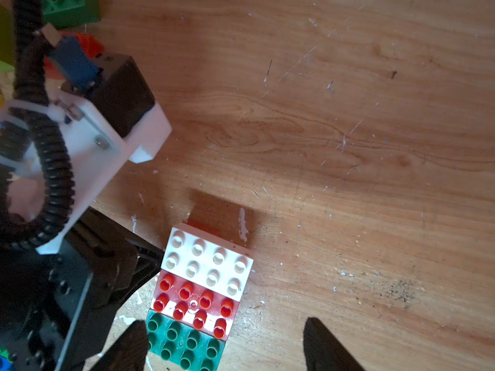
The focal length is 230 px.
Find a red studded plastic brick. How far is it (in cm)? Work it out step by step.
Position in the image: (186, 302)
Endpoints: (155, 289), (232, 322)
Apparent span = √((232 − 155)² + (322 − 289)²) = 84 px
True span ≈ 6.3 cm
Distance = focal length × true span / apparent span = 230 × 6.3 / 84 = 17.2 cm
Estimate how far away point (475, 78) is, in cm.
17.3
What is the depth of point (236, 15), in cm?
19.6
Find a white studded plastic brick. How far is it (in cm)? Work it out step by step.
Position in the image: (200, 258)
Endpoints: (167, 244), (247, 277)
Apparent span = √((247 − 167)² + (277 − 244)²) = 87 px
True span ≈ 6.4 cm
Distance = focal length × true span / apparent span = 230 × 6.4 / 87 = 16.9 cm
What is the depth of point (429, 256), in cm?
18.4
